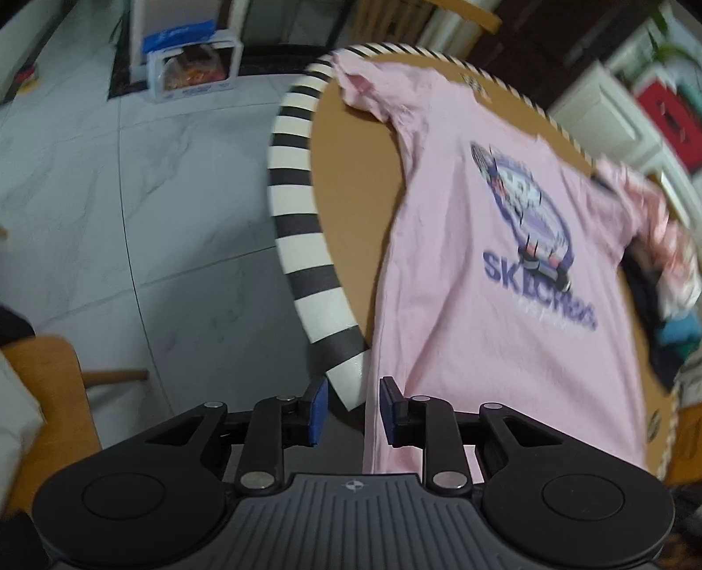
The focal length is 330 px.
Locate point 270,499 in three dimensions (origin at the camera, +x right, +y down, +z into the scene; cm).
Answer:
(-1.6, 4.0, 5.1)

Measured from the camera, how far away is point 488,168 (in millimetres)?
347

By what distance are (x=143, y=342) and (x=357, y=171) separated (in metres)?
0.661

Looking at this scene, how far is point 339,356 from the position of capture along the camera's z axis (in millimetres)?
172

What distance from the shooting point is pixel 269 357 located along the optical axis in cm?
75.6

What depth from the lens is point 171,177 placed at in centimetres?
82.3

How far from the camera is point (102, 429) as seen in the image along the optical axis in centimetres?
53.1

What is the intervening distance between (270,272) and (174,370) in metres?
0.351

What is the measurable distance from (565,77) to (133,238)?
2147 millimetres

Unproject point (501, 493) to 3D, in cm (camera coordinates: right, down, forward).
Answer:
(2.9, 4.0, 5.0)

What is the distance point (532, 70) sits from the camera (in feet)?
4.749

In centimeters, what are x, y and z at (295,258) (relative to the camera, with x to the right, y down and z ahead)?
(-3.2, -1.5, 19.0)

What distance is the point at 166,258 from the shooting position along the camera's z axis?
2.424 ft

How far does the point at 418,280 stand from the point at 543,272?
0.550 feet

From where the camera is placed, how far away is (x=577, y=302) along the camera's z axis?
0.317 metres

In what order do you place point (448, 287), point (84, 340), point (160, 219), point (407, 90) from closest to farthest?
point (448, 287)
point (407, 90)
point (84, 340)
point (160, 219)

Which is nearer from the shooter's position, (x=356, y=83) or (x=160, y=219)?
(x=356, y=83)

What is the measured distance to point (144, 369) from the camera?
618 millimetres

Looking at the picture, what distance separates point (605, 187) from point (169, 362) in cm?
97.8

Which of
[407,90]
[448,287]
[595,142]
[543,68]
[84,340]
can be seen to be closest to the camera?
[448,287]

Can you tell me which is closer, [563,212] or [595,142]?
[563,212]

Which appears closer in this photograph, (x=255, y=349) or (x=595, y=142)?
(x=255, y=349)

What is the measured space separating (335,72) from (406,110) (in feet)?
0.291
